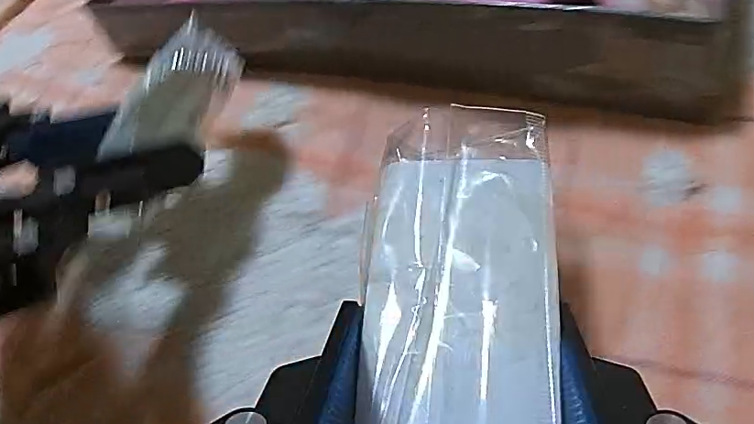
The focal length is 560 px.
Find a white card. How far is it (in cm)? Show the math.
Position in the image: (465, 303)
Edges: (365, 314), (559, 306)
Size in the image = sqrt((559 - 365)**2 + (314 - 306)**2) = 194 px
Actual size ~ 3.8 cm
Depth = focal length * actual size / size in the image = 560 * 3.8 / 194 = 11.0 cm
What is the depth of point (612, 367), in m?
0.093
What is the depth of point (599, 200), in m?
0.159
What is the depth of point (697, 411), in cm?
11.6
